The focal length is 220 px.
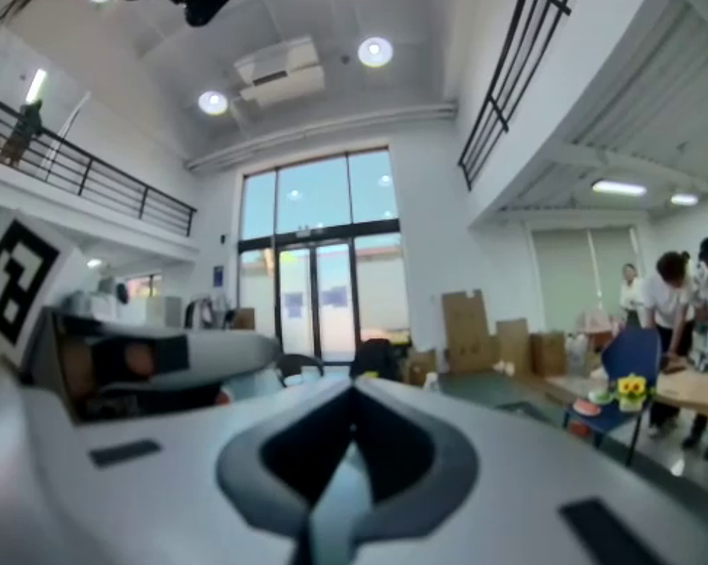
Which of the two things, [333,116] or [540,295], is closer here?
[540,295]

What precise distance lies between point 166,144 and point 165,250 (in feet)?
8.216

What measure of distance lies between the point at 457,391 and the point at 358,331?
2016 mm

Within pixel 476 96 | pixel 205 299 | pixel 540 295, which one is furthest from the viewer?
pixel 205 299

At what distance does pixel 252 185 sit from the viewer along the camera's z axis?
187.43 inches

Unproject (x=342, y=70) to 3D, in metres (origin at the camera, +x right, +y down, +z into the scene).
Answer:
(-0.232, -4.370, 3.369)

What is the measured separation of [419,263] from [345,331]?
1.840 m

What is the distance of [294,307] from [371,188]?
9.505ft

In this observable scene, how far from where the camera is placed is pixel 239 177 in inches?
180.98

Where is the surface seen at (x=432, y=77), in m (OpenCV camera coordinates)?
(1.686, -4.334, 3.397)

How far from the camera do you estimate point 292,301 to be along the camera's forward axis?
4.272 m

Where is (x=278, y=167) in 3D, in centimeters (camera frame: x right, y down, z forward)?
(-180.0, -272.6, 463.5)

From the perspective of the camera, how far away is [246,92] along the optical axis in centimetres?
306.0

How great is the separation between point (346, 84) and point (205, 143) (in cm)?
395.8

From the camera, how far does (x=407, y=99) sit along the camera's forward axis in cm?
379.0

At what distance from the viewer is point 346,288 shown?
4.117 m

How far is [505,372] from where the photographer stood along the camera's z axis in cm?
281.3

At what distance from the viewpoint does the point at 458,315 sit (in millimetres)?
3202

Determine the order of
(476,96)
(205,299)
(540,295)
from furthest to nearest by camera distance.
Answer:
(205,299), (540,295), (476,96)

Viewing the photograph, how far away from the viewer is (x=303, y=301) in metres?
4.237

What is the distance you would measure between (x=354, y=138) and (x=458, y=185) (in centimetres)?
235.9

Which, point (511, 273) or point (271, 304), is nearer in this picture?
point (511, 273)

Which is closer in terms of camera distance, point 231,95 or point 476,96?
point 476,96
